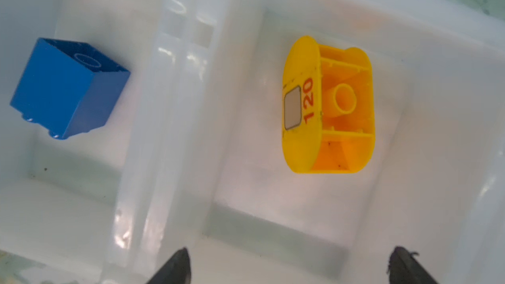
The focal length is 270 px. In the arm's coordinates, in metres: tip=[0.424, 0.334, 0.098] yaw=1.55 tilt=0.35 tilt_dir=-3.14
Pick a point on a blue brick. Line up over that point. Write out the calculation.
Blue brick: at (70, 85)
Spot straight below the gripper: (286, 180)
Offset right in the picture ≈ -0.111 m
Offset up in the picture ≈ 0.058 m
Picture right, in the arm's axes = (cos(yaw), sin(yaw)) = (cos(1.55), sin(1.55)) = (0.021, 1.000)
Picture up, in the arm's axes = (-sin(yaw), cos(yaw)) = (-1.000, 0.021)
Move = offset right * picture right + offset up * picture up = -0.111 * (0.021, 1.000) + 0.058 * (-1.000, 0.021) = (-0.060, -0.110) m
New position = tip + move = (0.424, 0.334) + (-0.060, -0.110) = (0.364, 0.224) m
Length of the move = sqrt((-0.060)^2 + (-0.110)^2) = 0.125 m
Lined up before the move (within 0.02 m)? 0.125 >= 0.02, so no
